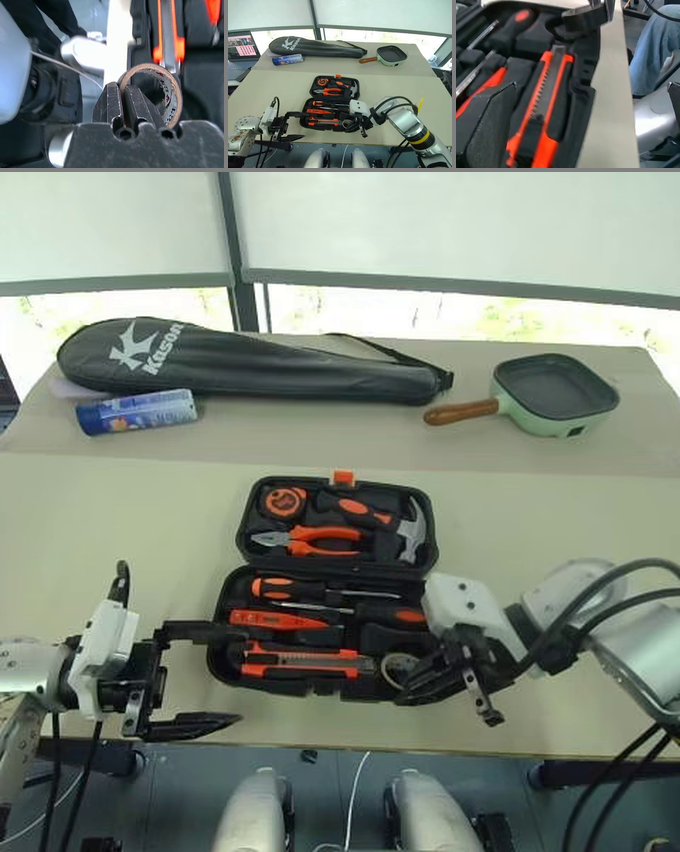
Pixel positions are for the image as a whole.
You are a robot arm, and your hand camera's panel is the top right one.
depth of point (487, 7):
0.272 m
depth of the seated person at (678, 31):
0.922 m
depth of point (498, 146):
0.080 m
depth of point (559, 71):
0.192 m
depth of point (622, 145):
0.170 m
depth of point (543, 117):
0.154 m
